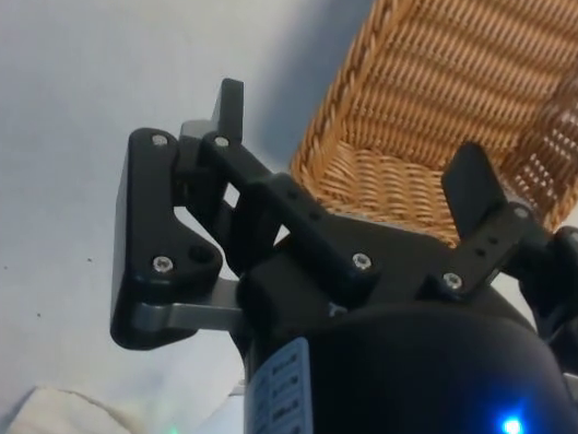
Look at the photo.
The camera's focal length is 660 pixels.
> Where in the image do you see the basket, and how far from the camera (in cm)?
(482,50), 44 cm
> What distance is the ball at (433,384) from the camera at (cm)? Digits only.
No ball in this image
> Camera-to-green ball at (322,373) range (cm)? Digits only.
Not in frame
